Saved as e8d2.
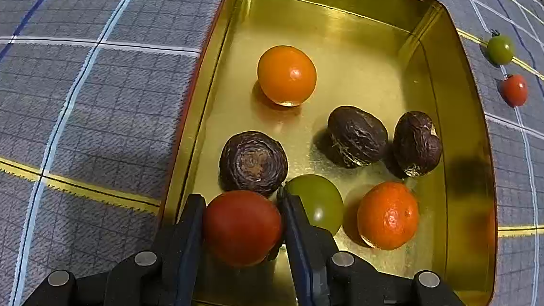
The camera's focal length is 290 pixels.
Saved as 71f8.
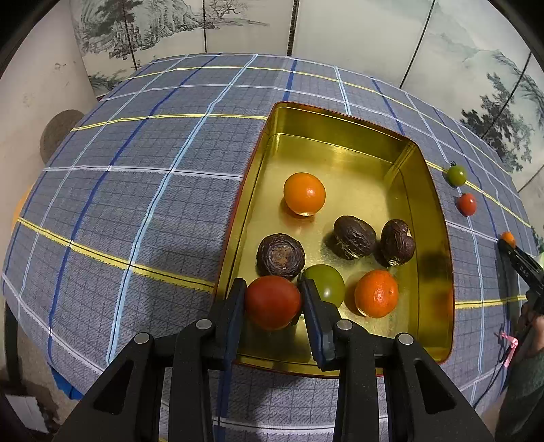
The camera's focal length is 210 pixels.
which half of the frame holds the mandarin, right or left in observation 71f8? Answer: right
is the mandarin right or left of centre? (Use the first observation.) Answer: right
